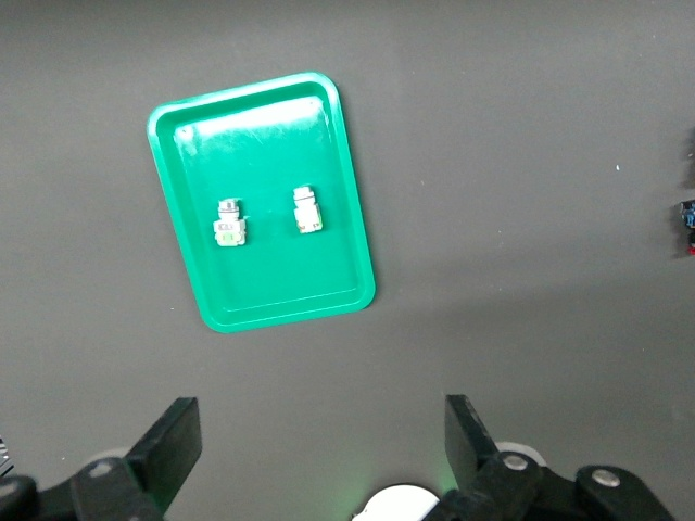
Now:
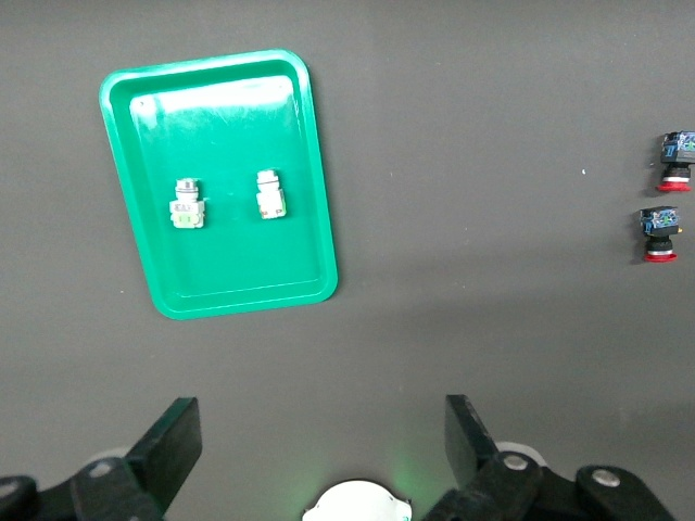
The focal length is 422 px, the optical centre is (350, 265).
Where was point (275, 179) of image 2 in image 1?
[310, 195]
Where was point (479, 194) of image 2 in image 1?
[511, 197]
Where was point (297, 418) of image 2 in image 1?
[341, 424]
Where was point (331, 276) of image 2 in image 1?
[369, 284]
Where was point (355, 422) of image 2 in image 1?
[399, 427]
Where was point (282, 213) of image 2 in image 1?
[319, 226]
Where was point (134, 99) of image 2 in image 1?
[177, 128]
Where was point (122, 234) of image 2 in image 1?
[171, 255]
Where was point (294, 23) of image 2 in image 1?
[322, 46]
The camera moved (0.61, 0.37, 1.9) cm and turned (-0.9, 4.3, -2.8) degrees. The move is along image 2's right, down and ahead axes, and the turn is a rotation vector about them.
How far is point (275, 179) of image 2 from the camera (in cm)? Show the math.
In image 1: (310, 195)
Lens distortion: small
With the camera's turn undone = (310, 195) rotated by (0.9, -4.3, 2.8) degrees = (281, 185)
Parallax in x = 281 - 275 = 6 px, too small to triangulate
Depth by eye ≈ 55.0 cm
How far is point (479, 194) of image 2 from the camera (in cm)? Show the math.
In image 1: (511, 197)
Lens distortion: small
With the camera's turn undone = (511, 197) rotated by (0.9, -4.3, 2.8) degrees = (479, 199)
Parallax in y = 199 - 194 = 5 px, too small to triangulate
Depth by eye ≈ 58.4 cm
